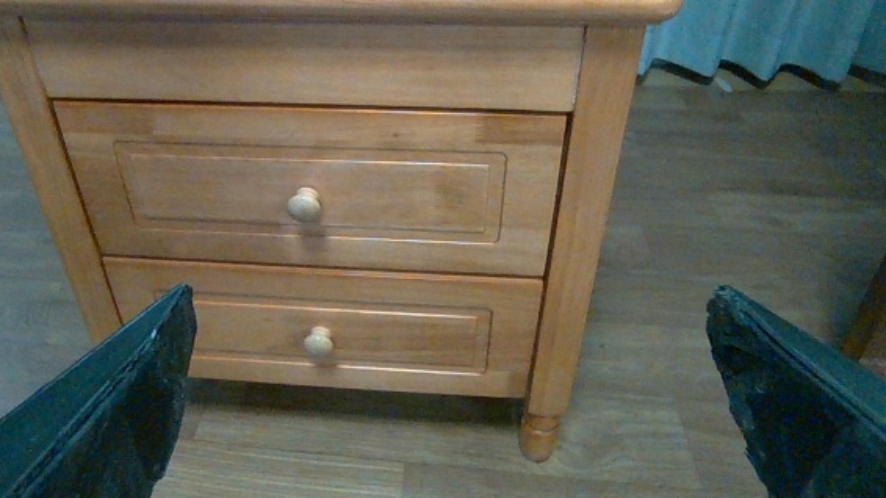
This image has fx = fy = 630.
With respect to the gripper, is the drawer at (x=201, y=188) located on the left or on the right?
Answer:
left
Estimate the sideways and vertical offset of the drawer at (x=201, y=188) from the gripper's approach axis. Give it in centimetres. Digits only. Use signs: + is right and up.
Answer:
(-15.4, -18.9)
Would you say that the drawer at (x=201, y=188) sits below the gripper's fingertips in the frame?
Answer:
no
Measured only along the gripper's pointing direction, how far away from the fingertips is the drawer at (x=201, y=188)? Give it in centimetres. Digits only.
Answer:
32.8
